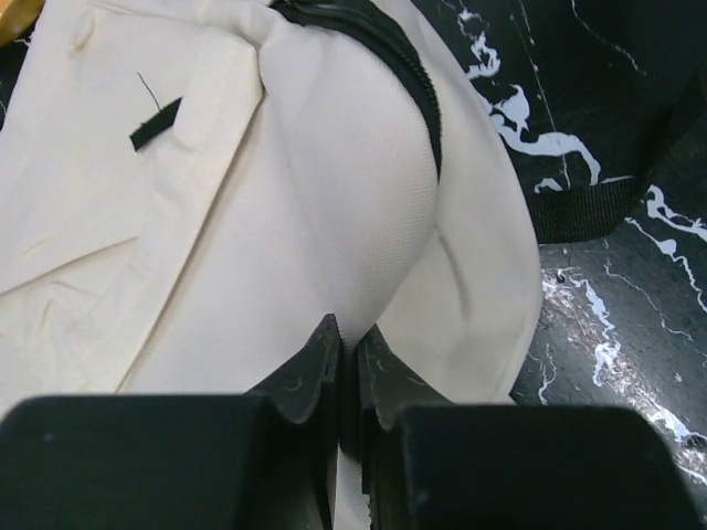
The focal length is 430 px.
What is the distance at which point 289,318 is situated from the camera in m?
0.222

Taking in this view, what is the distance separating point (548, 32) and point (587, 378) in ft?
0.570

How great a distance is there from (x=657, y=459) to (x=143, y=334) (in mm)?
263

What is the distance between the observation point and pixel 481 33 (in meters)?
0.228

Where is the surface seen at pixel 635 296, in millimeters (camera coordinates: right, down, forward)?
(131, 13, 199)

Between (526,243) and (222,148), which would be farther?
(222,148)

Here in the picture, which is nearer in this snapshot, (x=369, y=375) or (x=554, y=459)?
(x=554, y=459)

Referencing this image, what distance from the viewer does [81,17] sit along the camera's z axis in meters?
0.282

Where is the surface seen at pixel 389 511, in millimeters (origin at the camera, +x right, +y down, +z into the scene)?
(3, 25, 43)

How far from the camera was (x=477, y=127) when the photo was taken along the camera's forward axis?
0.638ft

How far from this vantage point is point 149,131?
0.255m

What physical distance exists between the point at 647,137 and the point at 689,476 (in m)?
0.154

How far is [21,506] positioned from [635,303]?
22.9cm

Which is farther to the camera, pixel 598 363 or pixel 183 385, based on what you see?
pixel 183 385

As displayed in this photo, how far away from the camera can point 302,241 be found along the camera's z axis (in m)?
0.220

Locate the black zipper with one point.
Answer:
(376, 33)

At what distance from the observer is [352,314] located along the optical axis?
0.130 metres

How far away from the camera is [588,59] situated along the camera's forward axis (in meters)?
0.211
